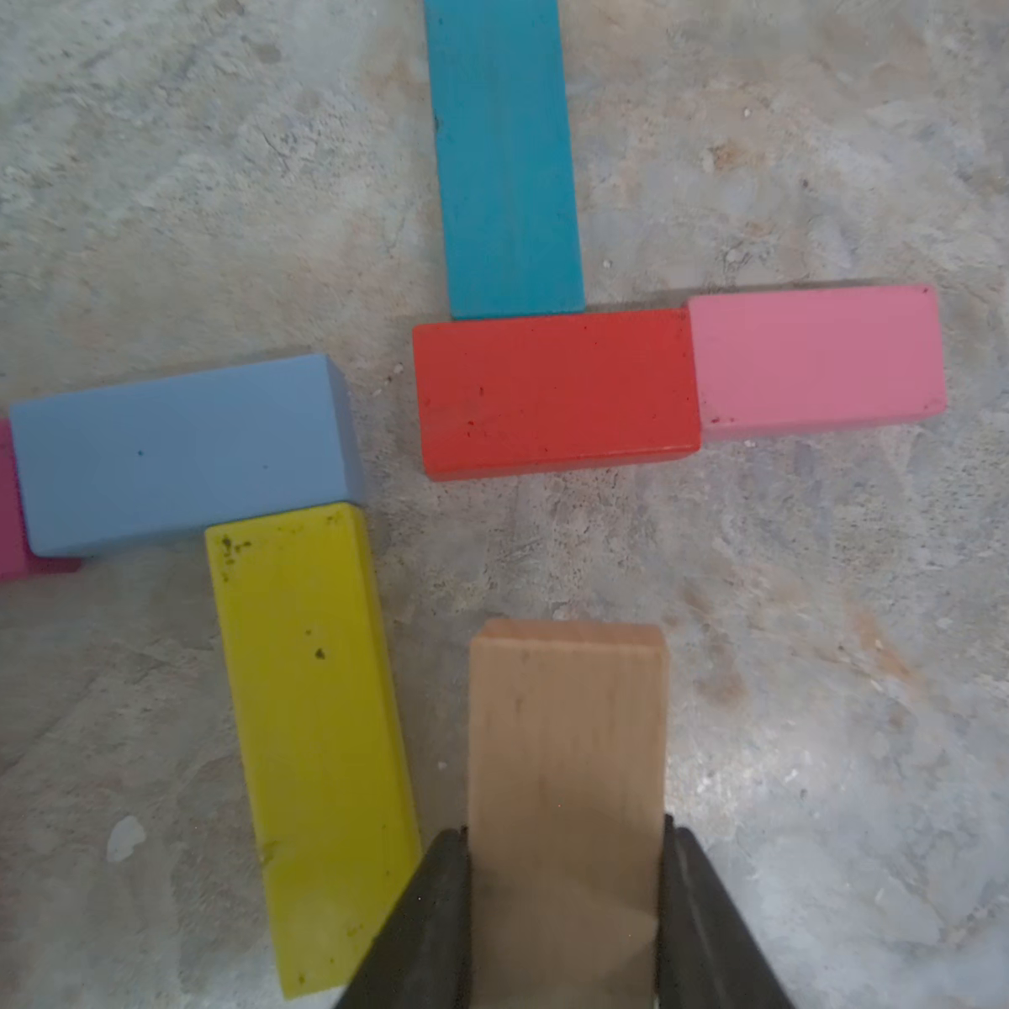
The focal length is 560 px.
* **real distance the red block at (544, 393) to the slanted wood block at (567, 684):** 5.9 cm.
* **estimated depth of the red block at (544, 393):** 11.6 cm.
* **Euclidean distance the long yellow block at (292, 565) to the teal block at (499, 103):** 10.4 cm.
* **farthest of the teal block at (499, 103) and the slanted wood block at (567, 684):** The teal block.
